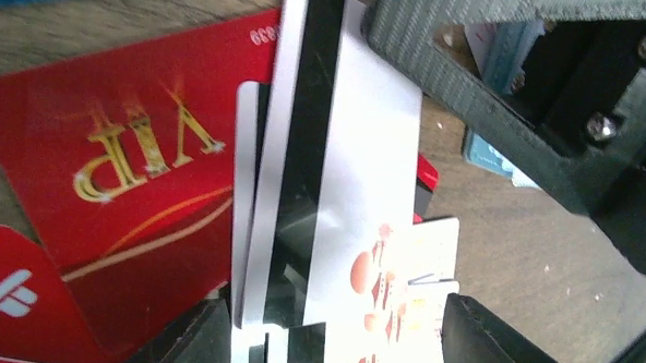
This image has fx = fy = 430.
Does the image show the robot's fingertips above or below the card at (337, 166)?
below
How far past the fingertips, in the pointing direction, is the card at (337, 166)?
3 centimeters
